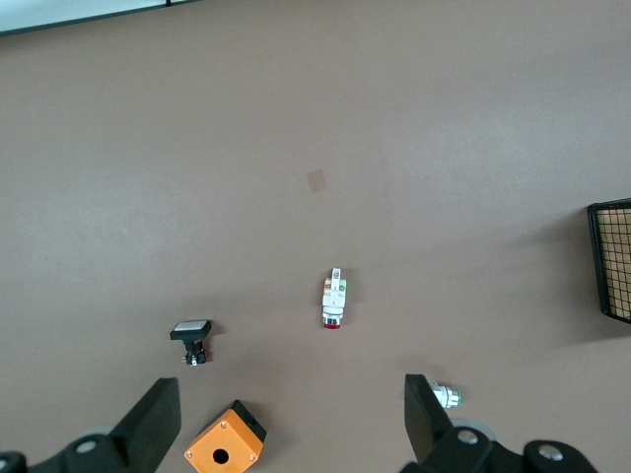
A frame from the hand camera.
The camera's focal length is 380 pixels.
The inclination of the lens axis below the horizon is 85 deg.
